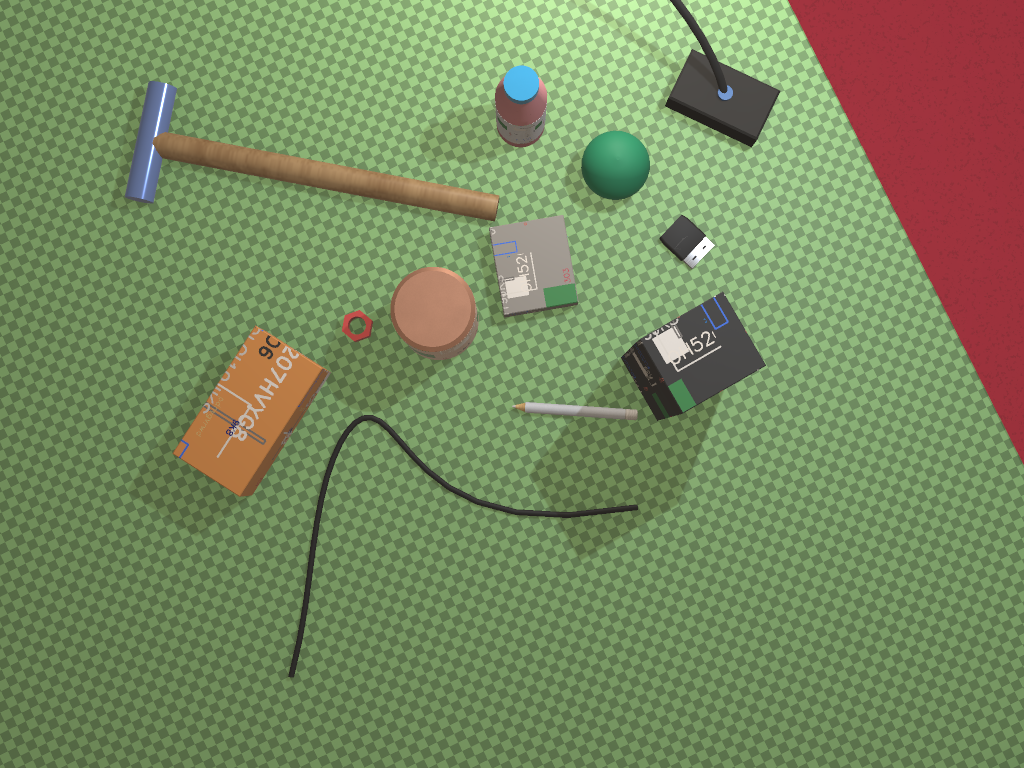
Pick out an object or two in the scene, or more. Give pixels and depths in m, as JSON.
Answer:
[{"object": "pen", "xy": [578, 410], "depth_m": 1.344}, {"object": "ball", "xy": [615, 165], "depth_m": 1.303}]

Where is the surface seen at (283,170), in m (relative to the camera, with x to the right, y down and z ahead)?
(-0.212, -0.198, 1.341)

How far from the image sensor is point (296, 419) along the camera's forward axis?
52.29 inches

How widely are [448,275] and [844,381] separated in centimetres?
39.1

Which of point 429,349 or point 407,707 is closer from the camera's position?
point 429,349

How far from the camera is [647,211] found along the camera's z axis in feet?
4.474

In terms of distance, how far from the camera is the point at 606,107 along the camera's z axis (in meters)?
1.369

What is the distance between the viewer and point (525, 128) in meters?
1.291

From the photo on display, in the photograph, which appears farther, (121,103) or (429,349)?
(121,103)

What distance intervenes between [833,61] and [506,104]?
121.8 cm

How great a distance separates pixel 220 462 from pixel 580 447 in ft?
1.081

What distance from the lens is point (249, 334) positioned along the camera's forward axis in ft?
4.248

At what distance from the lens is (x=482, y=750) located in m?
1.337

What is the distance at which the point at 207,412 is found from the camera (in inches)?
50.80

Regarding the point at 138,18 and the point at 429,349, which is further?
the point at 138,18

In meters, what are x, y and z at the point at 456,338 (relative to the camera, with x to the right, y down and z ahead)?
(-0.048, -0.039, 1.247)

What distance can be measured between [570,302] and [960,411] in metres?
0.379

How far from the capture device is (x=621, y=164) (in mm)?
1303
